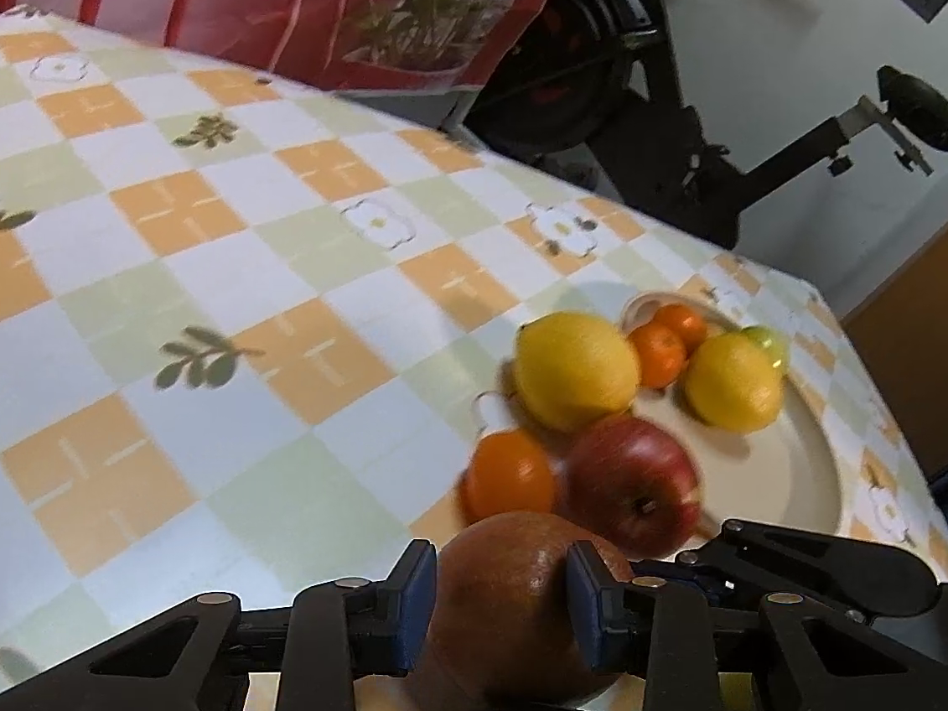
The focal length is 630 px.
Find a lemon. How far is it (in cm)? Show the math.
Location: (577, 373)
Endpoints: (517, 391), (630, 343)
Size in pixels = √((630 - 517)² + (391 - 343)²) = 123 px
Real size ≈ 5.8 cm
Depth = focal length · real size / size in pixels = 630 · 5.8 / 123 = 29.7 cm
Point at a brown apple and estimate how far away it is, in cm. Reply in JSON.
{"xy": [634, 483], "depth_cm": 24.6}
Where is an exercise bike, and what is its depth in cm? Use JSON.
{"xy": [559, 93], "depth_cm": 128.7}
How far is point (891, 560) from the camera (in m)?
0.19
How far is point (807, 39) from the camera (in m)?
1.16
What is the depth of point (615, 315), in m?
0.41
